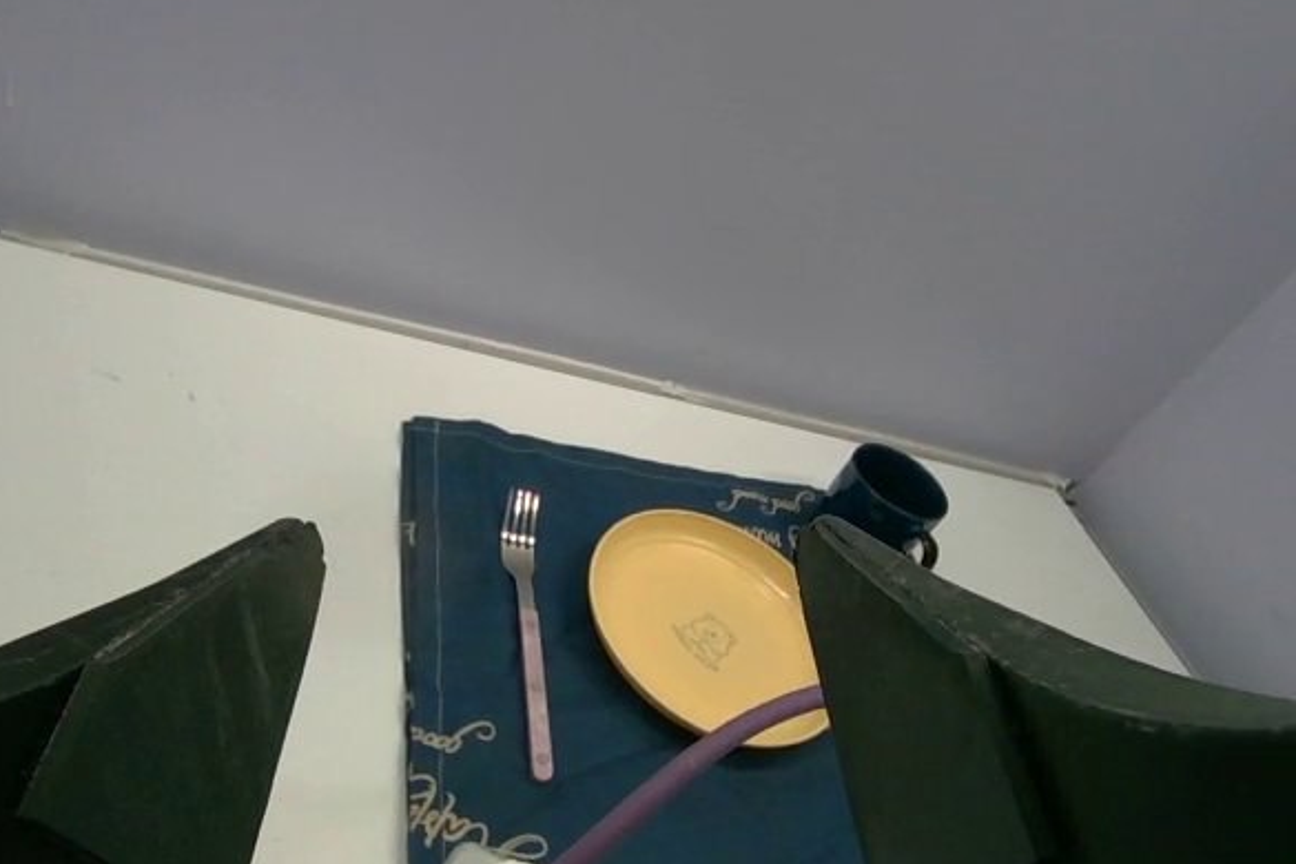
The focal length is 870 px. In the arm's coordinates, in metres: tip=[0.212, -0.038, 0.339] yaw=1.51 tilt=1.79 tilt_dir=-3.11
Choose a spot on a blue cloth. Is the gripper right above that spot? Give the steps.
Blue cloth: at (760, 829)
Where the gripper would land: below the picture
Gap right in the picture ≈ 0.237 m
Gap up in the picture ≈ 0.158 m
Picture right, in the arm's axes = (cos(yaw), sin(yaw)) = (cos(1.51), sin(1.51)) = (0.061, 0.998)
Picture up, in the arm's axes = (-sin(yaw), cos(yaw)) = (-0.998, 0.061)
Move = gap right · picture right + gap up · picture up = 0.237 · (0.061, 0.998) + 0.158 · (-0.998, 0.061) = (-0.143, 0.246) m
New position = tip + move = (0.212, -0.038) + (-0.143, 0.246) = (0.069, 0.208) m
Distance to move = √((-0.143)² + 0.246²) = 0.285 m
Lined up (within 0.02 m)? 0.285 ≥ 0.02, so no
